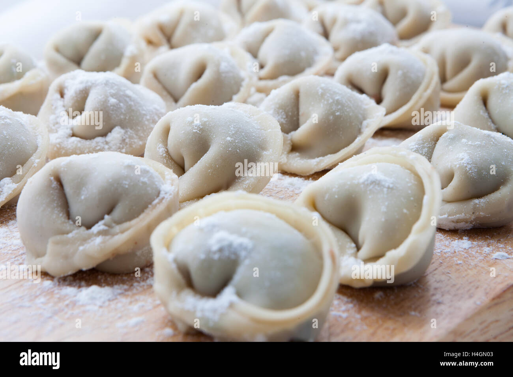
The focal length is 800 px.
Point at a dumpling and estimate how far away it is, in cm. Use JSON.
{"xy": [246, 269], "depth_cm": 18.4}
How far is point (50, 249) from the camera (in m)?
0.210
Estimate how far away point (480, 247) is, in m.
0.230
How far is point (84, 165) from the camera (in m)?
0.216
